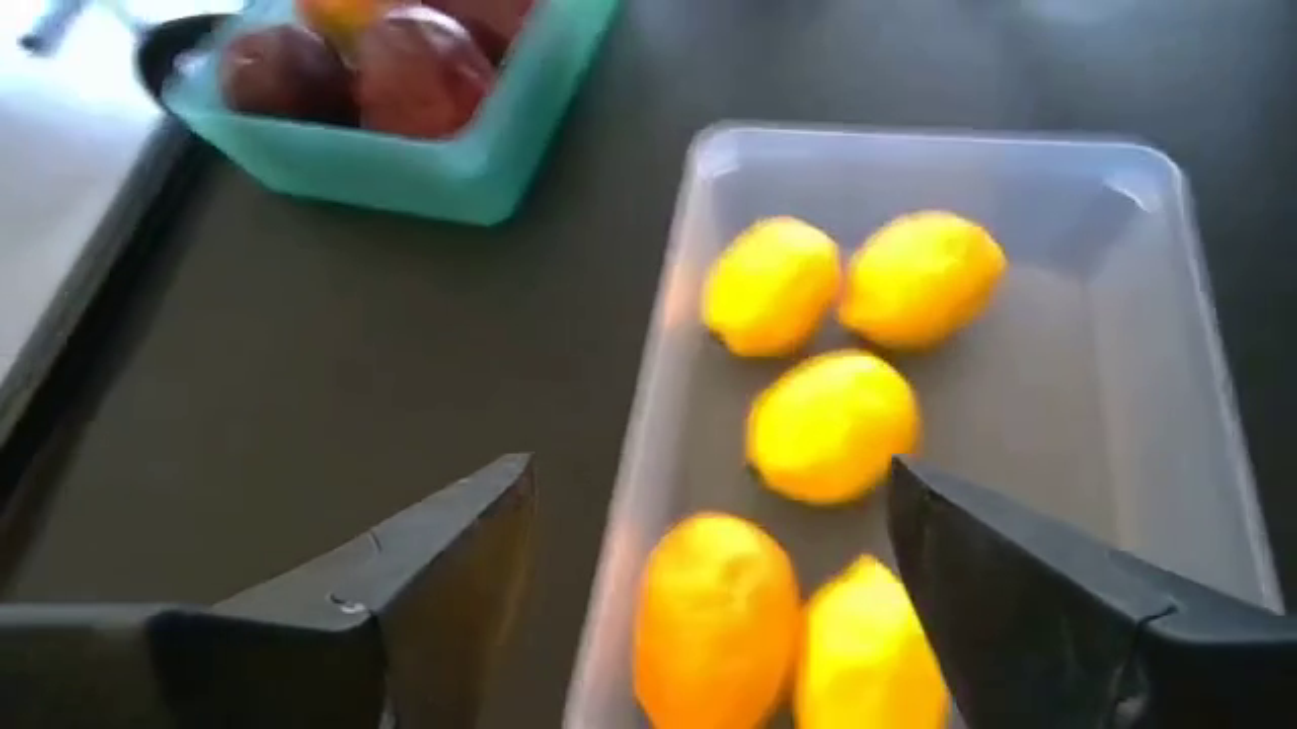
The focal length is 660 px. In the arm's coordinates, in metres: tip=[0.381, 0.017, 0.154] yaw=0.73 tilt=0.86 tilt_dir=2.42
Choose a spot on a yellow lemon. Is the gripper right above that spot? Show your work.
Yellow lemon: pixel (773, 284)
Where the gripper would land: (735, 599)
Offset right in the picture ≈ 0.022 m
Offset up in the picture ≈ 0.124 m
Picture right, in the arm's axes = (cos(yaw), sin(yaw)) = (cos(0.73), sin(0.73)) = (0.745, 0.667)
Picture up, in the arm's axes = (-sin(yaw), cos(yaw)) = (-0.667, 0.745)
Move = offset right × picture right + offset up × picture up = 0.022 × (0.745, 0.667) + 0.124 × (-0.667, 0.745) = (-0.066, 0.107) m
Goal = tip + move = (0.381, 0.017) + (-0.066, 0.107) = (0.315, 0.124) m
Distance to move = √((-0.066)² + 0.107²) = 0.126 m
Lined up (within 0.02 m)? 0.126 ≥ 0.02, so no
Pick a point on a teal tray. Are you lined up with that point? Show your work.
Teal tray: pixel (456, 179)
Where the gripper would land: (735, 599)
Offset right in the picture ≈ -0.124 m
Offset up in the picture ≈ 0.201 m
Picture right, in the arm's axes = (cos(yaw), sin(yaw)) = (cos(0.73), sin(0.73)) = (0.745, 0.667)
Picture up, in the arm's axes = (-sin(yaw), cos(yaw)) = (-0.667, 0.745)
Move = offset right × picture right + offset up × picture up = -0.124 × (0.745, 0.667) + 0.201 × (-0.667, 0.745) = (-0.226, 0.067) m
Goal = tip + move = (0.381, 0.017) + (-0.226, 0.067) = (0.155, 0.084) m
Distance to move = √((-0.226)² + 0.067²) = 0.236 m
Lined up (within 0.02 m)? 0.236 ≥ 0.02, so no
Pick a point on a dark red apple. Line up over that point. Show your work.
Dark red apple: pixel (426, 73)
Where the gripper would land: (735, 599)
Offset right in the picture ≈ -0.142 m
Offset up in the picture ≈ 0.258 m
Picture right, in the arm's axes = (cos(yaw), sin(yaw)) = (cos(0.73), sin(0.73)) = (0.745, 0.667)
Picture up, in the arm's axes = (-sin(yaw), cos(yaw)) = (-0.667, 0.745)
Move = offset right × picture right + offset up × picture up = -0.142 × (0.745, 0.667) + 0.258 × (-0.667, 0.745) = (-0.278, 0.097) m
Goal = tip + move = (0.381, 0.017) + (-0.278, 0.097) = (0.103, 0.114) m
Distance to move = √((-0.278)² + 0.097²) = 0.294 m
Lined up before the move (within 0.02 m)? 0.294 ≥ 0.02, so no
